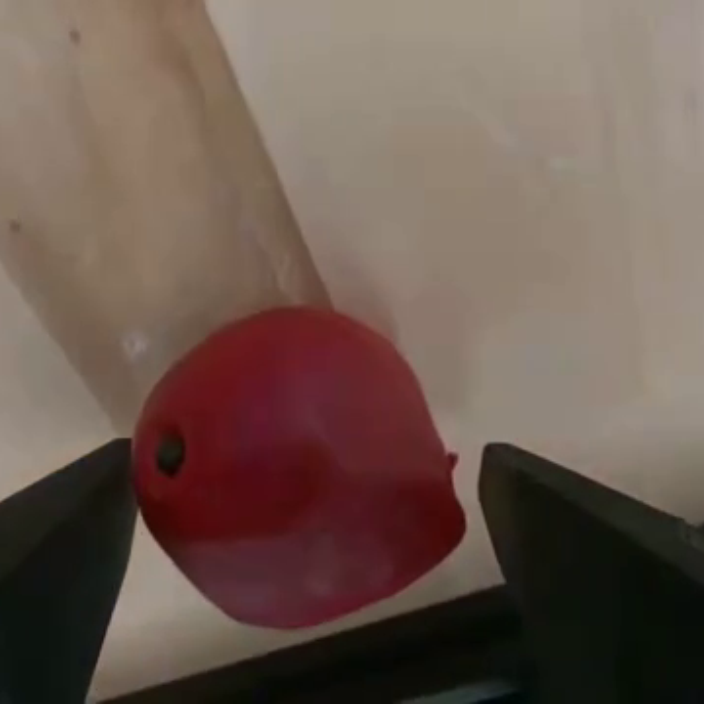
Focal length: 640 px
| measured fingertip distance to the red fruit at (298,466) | 0.028 m |
